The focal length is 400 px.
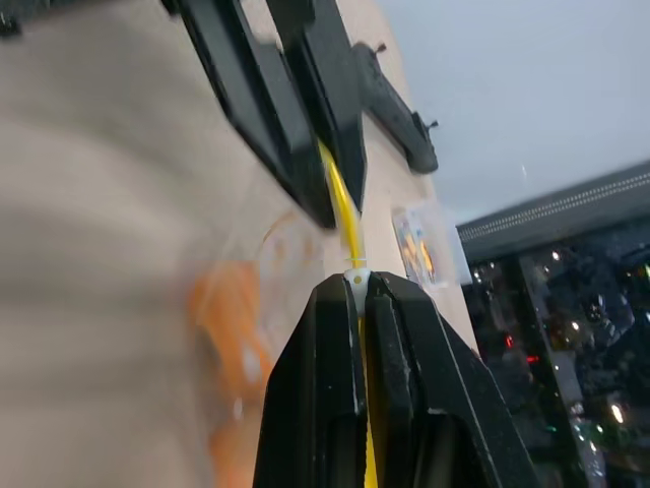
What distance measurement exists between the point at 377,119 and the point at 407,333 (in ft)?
1.66

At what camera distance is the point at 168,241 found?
0.20 m

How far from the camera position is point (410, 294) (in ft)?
0.26

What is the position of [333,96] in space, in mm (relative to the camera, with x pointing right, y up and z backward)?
(4, 38, -102)

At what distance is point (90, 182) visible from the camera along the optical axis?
6.87 inches

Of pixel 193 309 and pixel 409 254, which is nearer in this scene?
pixel 193 309

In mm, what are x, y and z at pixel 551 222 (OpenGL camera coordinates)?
(467, 47, -797)

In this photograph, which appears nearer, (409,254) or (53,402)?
(53,402)

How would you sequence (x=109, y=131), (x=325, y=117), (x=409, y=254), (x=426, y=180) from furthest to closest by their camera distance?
(x=426, y=180), (x=409, y=254), (x=109, y=131), (x=325, y=117)

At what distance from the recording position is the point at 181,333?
18.6 cm

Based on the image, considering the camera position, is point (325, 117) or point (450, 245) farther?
point (450, 245)

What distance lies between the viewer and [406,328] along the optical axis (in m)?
0.07

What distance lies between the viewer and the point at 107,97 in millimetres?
195

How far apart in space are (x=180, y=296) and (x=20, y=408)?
74mm

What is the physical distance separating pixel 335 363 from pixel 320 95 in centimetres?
6.9

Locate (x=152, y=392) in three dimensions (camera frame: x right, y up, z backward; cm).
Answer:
(-7.0, -6.2, -16.7)

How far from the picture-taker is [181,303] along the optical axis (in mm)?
191

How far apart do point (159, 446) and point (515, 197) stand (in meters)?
0.81

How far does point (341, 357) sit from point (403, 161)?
1.794 ft

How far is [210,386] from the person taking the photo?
188 mm

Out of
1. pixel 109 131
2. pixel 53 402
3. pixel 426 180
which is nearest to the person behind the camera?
pixel 53 402

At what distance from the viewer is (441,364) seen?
0.06 metres

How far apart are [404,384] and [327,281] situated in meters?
0.03
